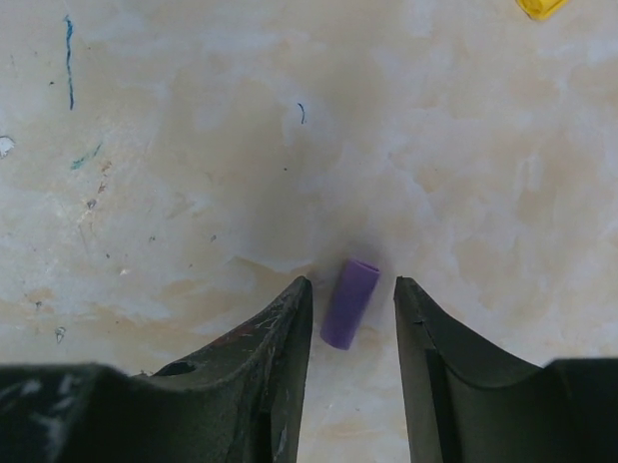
What's the forward offset of the yellow cap at 536,4 from the fingertips along the tool axis?
A) 0.130 metres
B) 0.204 metres
C) 0.082 metres
D) 0.322 metres

C

Tell me which way, left or right, the TCP should go for the yellow cap at 536,4.
A) left
B) right

B

Find the depth of the purple cap at 359,273.
A) 0.087 metres
B) 0.050 metres
C) 0.152 metres

C

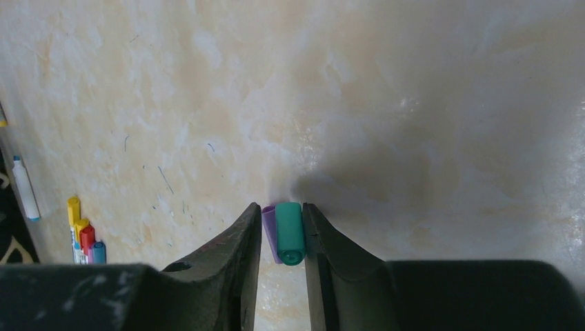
What's the forward offset of the yellow cap at 74,210 from the fingertips along the tool axis?
A) 0.748 metres
B) 0.392 metres
C) 0.108 metres
D) 0.205 metres

C

Tell me which way, left or right, the TCP should go for the yellow cap at 74,210.
A) left
B) right

A

